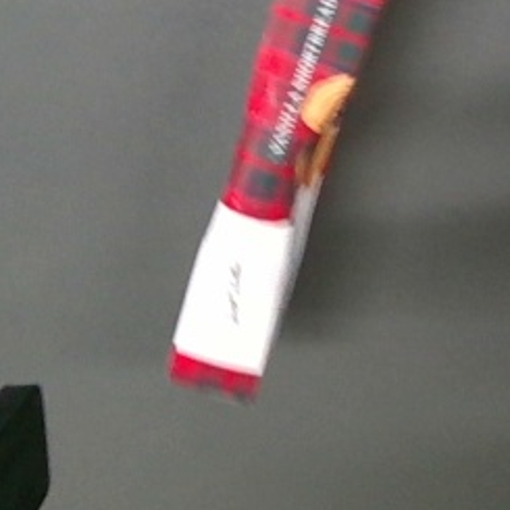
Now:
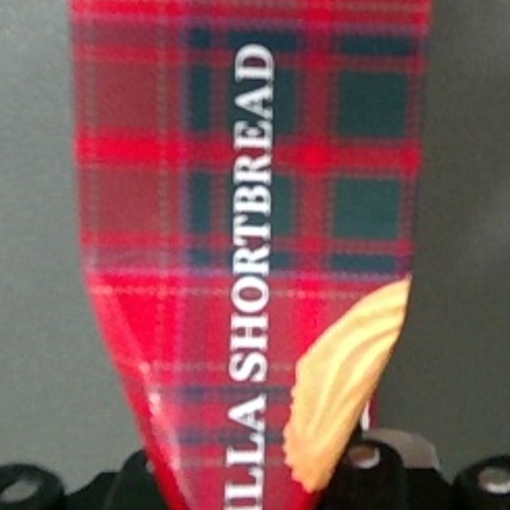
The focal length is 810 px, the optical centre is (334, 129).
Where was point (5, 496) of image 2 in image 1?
on the gripper
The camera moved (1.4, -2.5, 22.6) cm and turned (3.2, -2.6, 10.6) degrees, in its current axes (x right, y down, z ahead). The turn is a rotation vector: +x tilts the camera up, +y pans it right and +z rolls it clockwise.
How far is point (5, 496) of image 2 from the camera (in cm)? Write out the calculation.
Same point in image 1: it moves with the camera, so can't triangulate
Estimated depth ~ 10.6 cm
